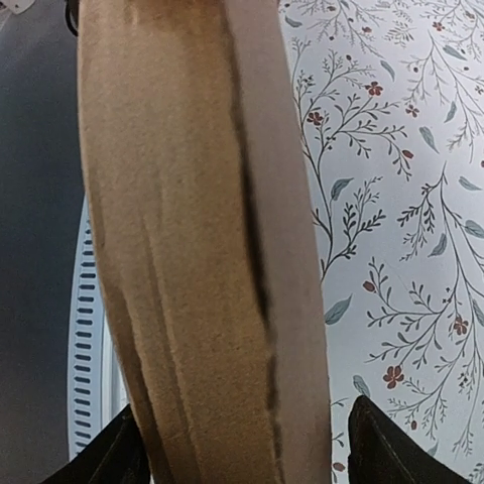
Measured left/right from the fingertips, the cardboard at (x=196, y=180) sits 0.010 m to the left.
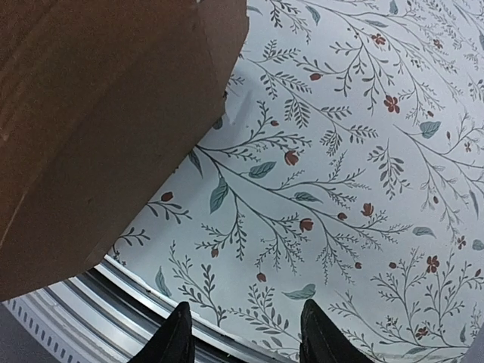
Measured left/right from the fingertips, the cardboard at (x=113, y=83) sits 0.045 m to the left.
